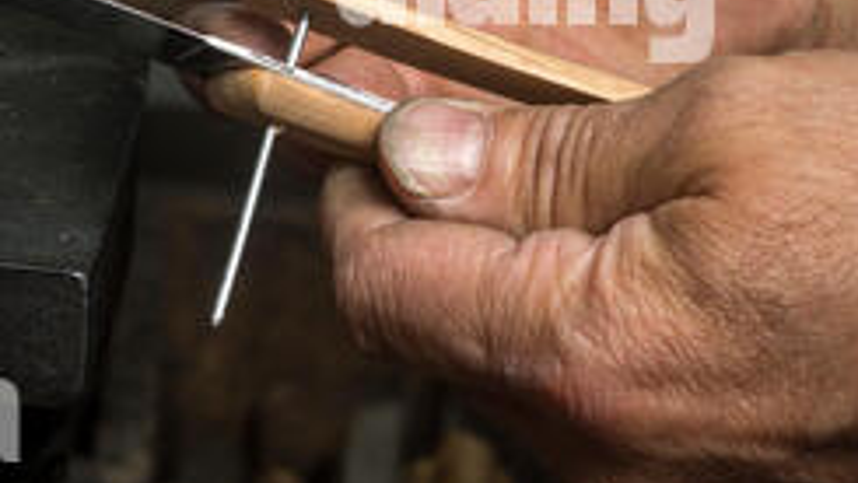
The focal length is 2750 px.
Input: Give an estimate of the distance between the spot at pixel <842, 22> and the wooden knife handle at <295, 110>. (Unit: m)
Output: 0.158 meters
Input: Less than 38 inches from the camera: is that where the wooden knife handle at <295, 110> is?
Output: Yes
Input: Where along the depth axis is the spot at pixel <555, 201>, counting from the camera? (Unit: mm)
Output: 454 millimeters
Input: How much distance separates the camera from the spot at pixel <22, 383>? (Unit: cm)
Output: 40.3 centimeters
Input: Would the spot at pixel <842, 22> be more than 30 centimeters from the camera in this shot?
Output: Yes
